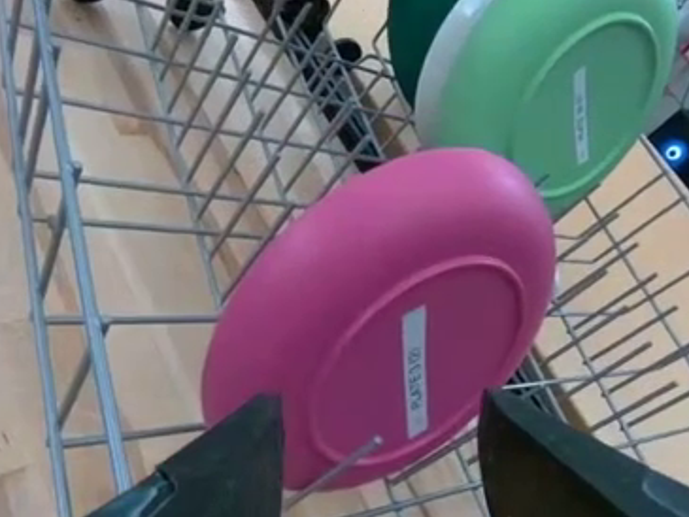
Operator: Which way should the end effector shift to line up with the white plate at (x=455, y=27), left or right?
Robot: right
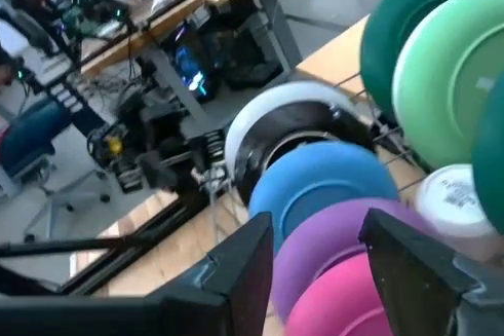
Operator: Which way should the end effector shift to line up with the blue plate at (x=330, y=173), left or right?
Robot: right
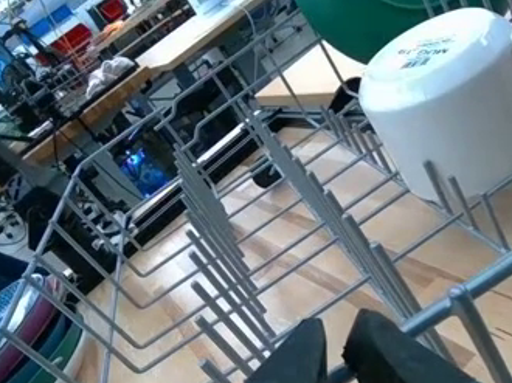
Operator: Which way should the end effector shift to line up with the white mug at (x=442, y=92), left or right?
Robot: right
